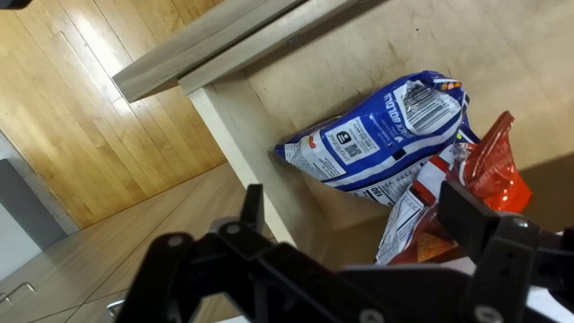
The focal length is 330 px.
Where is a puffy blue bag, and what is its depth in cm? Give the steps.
Location: (381, 134)
Endpoints: (322, 181), (468, 103)
Size in pixels = sqrt((468 - 322)^2 + (181 - 103)^2) = 166 px
True size: about 12.0 cm
Depth = focal length * true size / size in pixels = 330 * 12.0 / 166 = 23.9 cm
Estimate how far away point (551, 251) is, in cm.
11.1
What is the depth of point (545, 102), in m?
0.266
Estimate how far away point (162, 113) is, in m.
1.120
